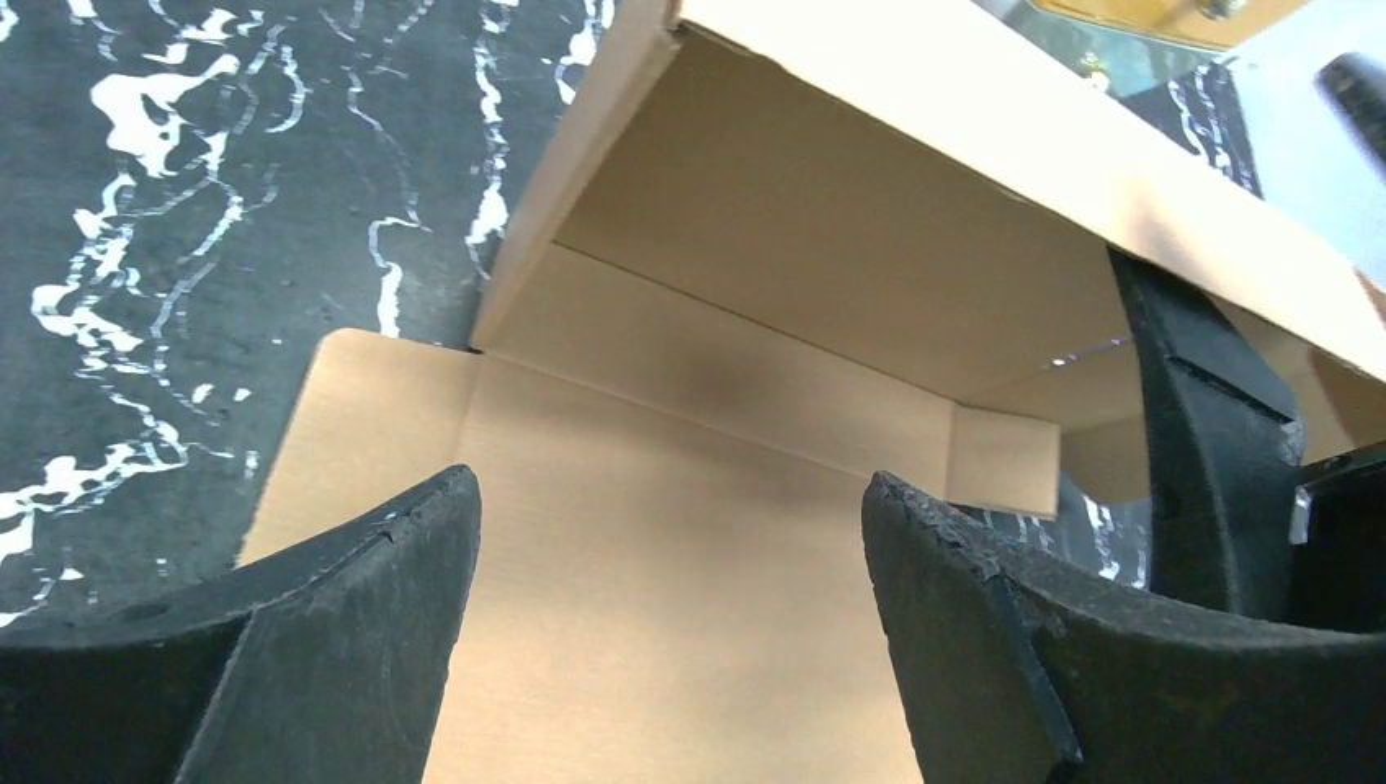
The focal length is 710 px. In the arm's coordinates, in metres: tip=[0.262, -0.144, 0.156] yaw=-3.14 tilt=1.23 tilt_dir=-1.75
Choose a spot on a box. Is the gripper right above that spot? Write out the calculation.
Box: pixel (801, 306)
Going straight down, the gripper lands at: (502, 545)
Gap right in the image ≈ 0.116 m
Gap up in the image ≈ 0.109 m
Image right, in the arm's axes = (cos(yaw), sin(yaw)) = (cos(-3.14), sin(-3.14)) = (-1.000, -0.002)
Image up, in the arm's axes = (-sin(yaw), cos(yaw)) = (0.002, -1.000)
Move = gap right · image right + gap up · image up = 0.116 · (-1.000, -0.002) + 0.109 · (0.002, -1.000) = (-0.116, -0.109) m
Target = tip + move = (0.262, -0.144) + (-0.116, -0.109) = (0.146, -0.253) m
Length of the move = √((-0.116)² + (-0.109)²) = 0.159 m
Lined up (within 0.02 m)? 0.159 ≥ 0.02, so no
